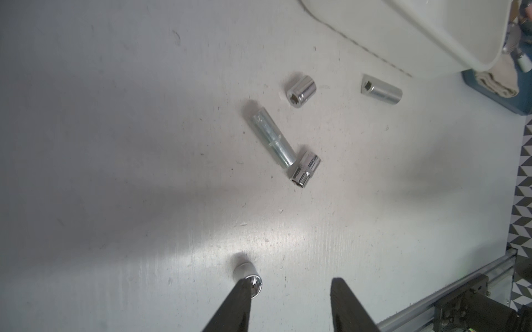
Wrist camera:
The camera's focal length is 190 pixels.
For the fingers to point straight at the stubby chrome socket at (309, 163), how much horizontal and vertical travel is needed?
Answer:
Right by 3.0 cm, up by 1.8 cm.
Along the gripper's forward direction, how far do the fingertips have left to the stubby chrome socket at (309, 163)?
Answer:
About 10.0 cm.
